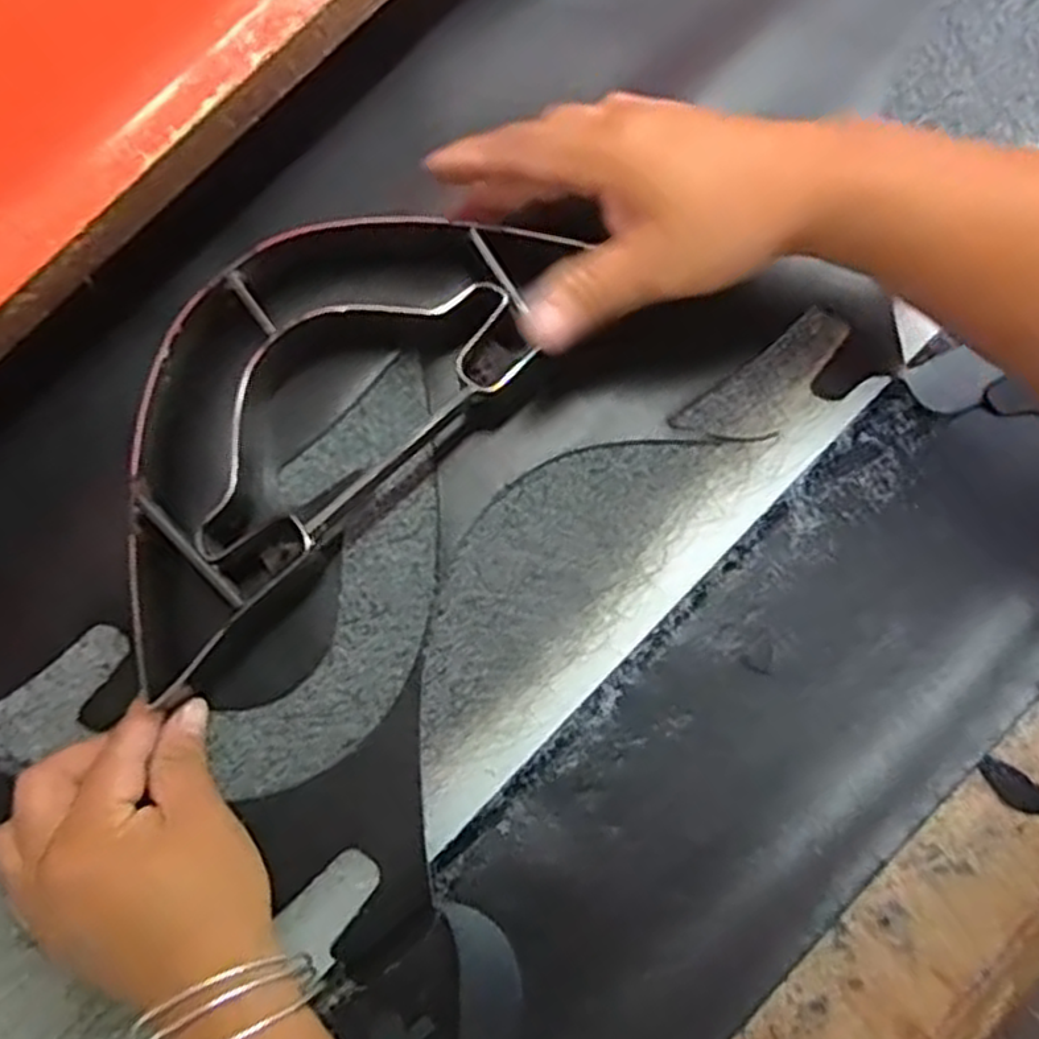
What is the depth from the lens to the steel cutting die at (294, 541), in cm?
39.1
